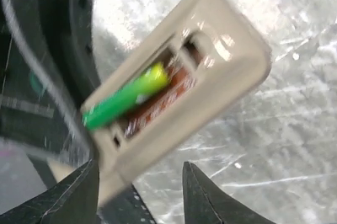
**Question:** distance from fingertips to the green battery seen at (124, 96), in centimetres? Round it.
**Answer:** 3cm

